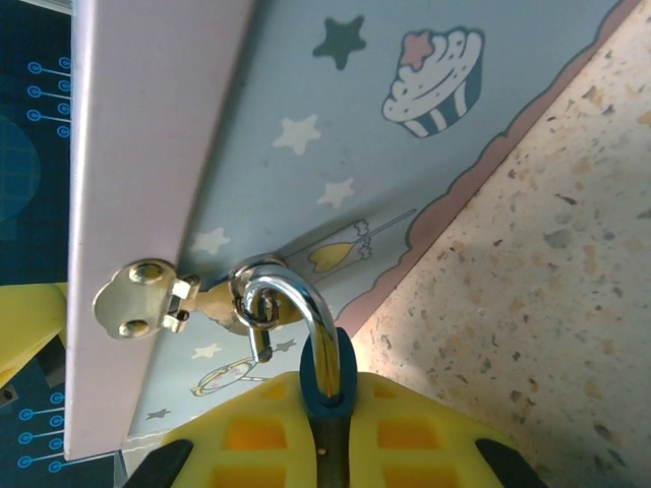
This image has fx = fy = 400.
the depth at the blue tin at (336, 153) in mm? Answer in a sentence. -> The depth at the blue tin at (336, 153) is 64 millimeters.
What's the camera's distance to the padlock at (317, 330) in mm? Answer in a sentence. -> The distance from the camera to the padlock at (317, 330) is 71 millimeters.
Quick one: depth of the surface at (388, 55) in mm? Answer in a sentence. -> The surface at (388, 55) is at a depth of 54 millimeters.
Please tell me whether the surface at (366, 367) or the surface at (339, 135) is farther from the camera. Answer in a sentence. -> Of the surface at (366, 367) and the surface at (339, 135), the camera is farther from the surface at (366, 367).
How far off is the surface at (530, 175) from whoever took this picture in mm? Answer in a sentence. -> Along the camera's viewing axis, the surface at (530, 175) is 76 millimeters out.
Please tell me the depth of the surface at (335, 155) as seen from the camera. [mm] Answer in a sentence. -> From where the picture was taken, the surface at (335, 155) is about 64 millimeters away.
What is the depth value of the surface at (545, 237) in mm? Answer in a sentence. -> The surface at (545, 237) sits 74 millimeters from the camera.
